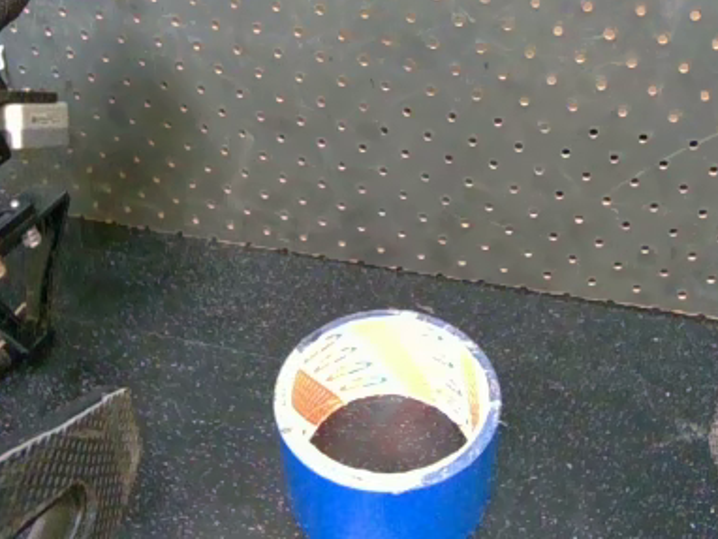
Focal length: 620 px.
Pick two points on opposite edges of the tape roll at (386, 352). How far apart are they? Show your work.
Actual span ≈ 8.2 cm
Edges: (277, 424), (497, 424)
Apparent span = 497 - 277 = 220 px
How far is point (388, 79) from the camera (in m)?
0.34
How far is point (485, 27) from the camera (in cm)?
32.0
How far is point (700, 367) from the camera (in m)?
0.32
